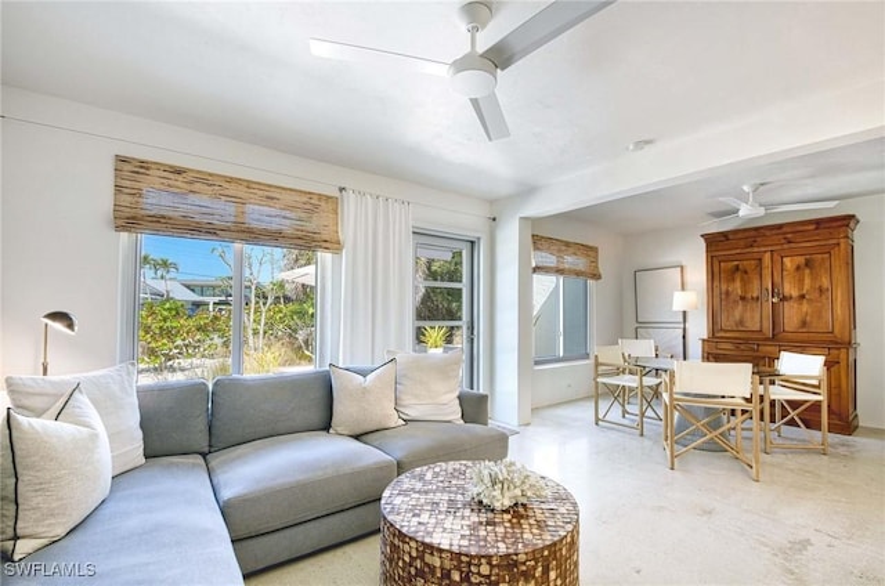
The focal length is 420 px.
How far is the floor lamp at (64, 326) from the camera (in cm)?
207.4
